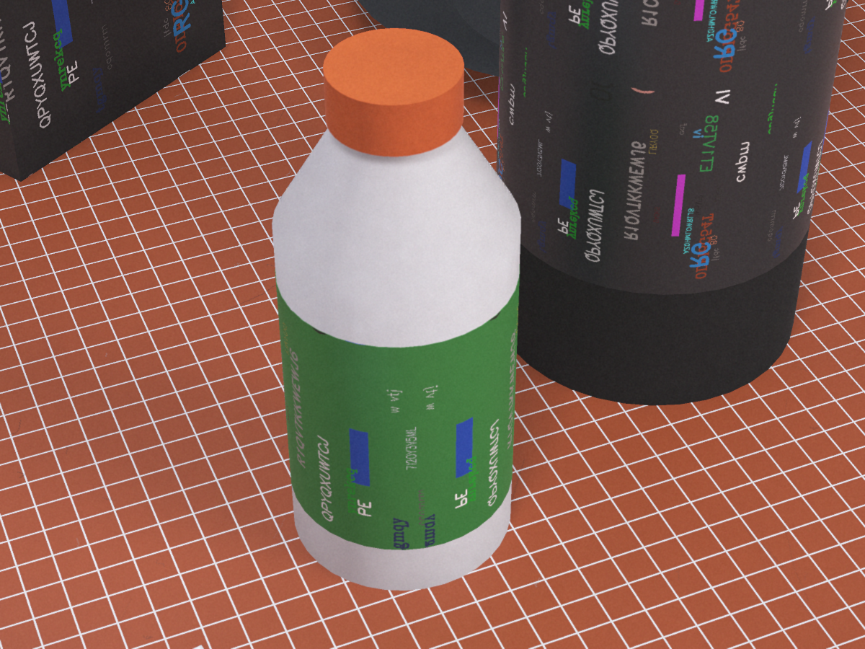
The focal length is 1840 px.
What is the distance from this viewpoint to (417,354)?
0.406 meters

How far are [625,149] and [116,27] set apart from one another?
0.697ft

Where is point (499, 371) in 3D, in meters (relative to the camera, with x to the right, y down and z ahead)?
(0.016, 0.011, 0.426)

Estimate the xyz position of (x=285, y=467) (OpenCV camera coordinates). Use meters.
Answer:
(-0.039, 0.038, 0.490)

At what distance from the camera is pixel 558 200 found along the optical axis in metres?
0.475

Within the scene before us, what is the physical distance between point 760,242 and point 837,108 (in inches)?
6.14

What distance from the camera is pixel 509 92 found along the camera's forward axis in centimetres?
47.6

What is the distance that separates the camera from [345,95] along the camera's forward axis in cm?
38.1

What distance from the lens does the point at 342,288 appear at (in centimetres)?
39.7

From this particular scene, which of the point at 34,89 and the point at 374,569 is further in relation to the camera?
the point at 34,89

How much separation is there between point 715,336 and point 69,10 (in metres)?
0.229

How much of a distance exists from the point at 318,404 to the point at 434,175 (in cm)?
6.5

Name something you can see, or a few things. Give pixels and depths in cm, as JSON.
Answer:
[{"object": "bottle", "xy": [398, 322], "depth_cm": 40.0}]

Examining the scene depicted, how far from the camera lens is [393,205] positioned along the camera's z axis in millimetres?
392

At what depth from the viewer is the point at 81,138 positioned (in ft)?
1.975

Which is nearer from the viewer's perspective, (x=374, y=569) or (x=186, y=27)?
(x=374, y=569)

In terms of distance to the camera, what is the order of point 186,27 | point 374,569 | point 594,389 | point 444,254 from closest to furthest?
point 444,254, point 374,569, point 594,389, point 186,27

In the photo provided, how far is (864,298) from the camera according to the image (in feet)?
1.779
